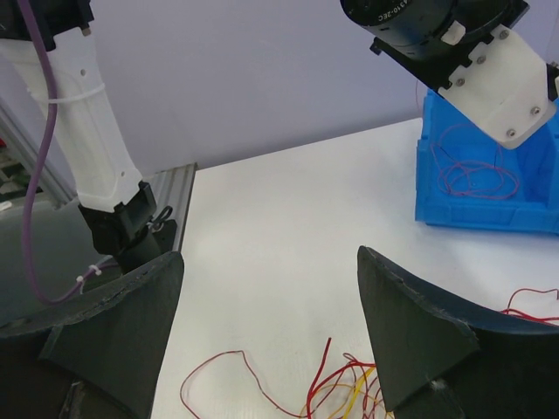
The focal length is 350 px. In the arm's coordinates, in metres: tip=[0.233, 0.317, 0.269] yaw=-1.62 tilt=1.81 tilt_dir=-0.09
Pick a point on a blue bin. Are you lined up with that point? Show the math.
Blue bin: pixel (486, 201)
Spot straight below the gripper: below the picture
Error right in the picture ~ 0.225 m
Error up in the picture ~ 0.229 m
Picture right, in the arm's axes = (cos(yaw), sin(yaw)) = (cos(-1.62), sin(-1.62)) = (-0.049, -0.999)
Picture up, in the arm's axes = (-sin(yaw), cos(yaw)) = (0.999, -0.049)
Move = error right * picture right + error up * picture up = 0.225 * (-0.049, -0.999) + 0.229 * (0.999, -0.049) = (0.218, -0.236) m
Goal = tip + move = (0.233, 0.317) + (0.218, -0.236) = (0.451, 0.081) m
Length of the move = sqrt(0.218**2 + (-0.236)**2) = 0.321 m
Lined up (within 0.02 m)? 0.321 >= 0.02, so no
